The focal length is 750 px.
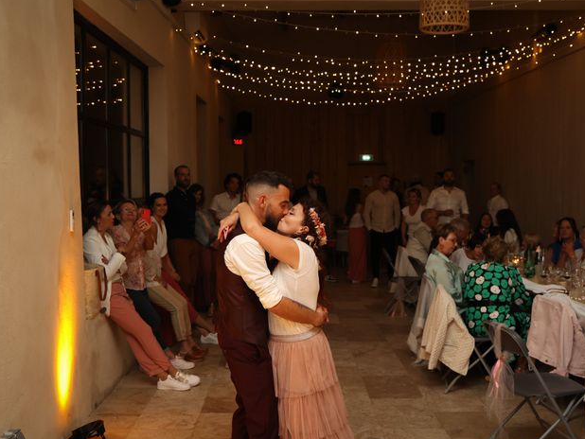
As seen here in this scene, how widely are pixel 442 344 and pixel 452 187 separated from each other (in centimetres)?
521

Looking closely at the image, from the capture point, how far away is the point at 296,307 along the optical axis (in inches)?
124

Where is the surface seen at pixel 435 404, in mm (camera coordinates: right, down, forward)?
(1001, 1291, 5206)

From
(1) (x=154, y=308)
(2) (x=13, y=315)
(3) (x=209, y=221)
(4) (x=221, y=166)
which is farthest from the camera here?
(4) (x=221, y=166)

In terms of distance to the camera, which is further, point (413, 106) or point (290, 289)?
point (413, 106)

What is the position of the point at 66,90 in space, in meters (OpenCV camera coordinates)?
(-1.35, -0.77, 4.47)

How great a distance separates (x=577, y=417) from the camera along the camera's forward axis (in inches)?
190

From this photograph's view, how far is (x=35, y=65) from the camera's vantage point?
3.96m

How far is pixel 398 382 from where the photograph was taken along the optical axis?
5746 millimetres

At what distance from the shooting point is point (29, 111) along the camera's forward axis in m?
3.87

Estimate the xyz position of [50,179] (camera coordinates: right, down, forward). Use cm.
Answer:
(-135, -22, 418)

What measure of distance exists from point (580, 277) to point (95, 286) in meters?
3.39

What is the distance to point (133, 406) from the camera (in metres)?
5.17

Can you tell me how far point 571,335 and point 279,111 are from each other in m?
12.8

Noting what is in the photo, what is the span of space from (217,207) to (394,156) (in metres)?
8.35

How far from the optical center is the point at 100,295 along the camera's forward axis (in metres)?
4.99

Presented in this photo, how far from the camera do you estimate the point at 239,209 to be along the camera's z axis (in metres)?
3.23

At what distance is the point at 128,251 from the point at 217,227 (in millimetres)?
3287

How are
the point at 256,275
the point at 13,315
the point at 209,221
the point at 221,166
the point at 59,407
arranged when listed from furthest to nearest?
the point at 221,166, the point at 209,221, the point at 59,407, the point at 13,315, the point at 256,275

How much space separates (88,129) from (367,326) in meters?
3.58

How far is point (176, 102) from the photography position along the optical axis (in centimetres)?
857

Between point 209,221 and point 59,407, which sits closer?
point 59,407
